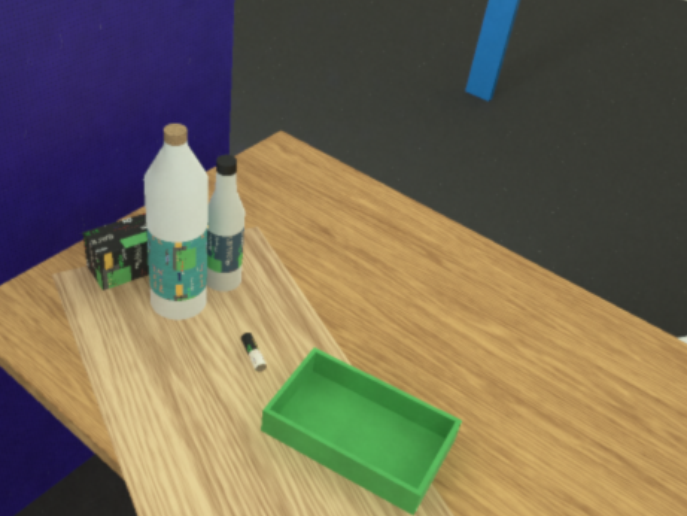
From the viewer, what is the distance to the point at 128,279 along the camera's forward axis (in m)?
1.223

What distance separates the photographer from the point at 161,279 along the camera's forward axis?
112.9 centimetres

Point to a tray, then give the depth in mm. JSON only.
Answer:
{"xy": [361, 428], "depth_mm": 1067}

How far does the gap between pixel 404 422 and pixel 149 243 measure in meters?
0.439

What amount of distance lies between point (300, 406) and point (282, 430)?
6.9 centimetres

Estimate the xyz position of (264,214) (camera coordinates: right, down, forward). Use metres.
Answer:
(-0.143, -0.079, 1.406)

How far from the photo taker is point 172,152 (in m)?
1.015

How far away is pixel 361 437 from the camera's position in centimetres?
105.5

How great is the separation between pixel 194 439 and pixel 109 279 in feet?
1.058

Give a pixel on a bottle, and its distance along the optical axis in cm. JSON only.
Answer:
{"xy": [176, 228], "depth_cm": 106.3}

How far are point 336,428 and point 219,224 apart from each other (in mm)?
343

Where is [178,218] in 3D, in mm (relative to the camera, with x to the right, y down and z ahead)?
(-226, -54, 1052)

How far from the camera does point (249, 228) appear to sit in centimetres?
136.7

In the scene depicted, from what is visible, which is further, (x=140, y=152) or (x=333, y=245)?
(x=140, y=152)

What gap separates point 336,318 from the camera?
1227 mm

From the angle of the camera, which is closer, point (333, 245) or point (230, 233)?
point (230, 233)

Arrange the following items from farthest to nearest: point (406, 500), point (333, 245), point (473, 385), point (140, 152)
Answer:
point (140, 152)
point (333, 245)
point (473, 385)
point (406, 500)

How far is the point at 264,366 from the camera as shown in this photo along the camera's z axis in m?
1.116

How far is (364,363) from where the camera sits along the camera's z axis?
3.817 feet

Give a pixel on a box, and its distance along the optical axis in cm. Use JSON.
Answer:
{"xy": [118, 251], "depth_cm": 117.4}
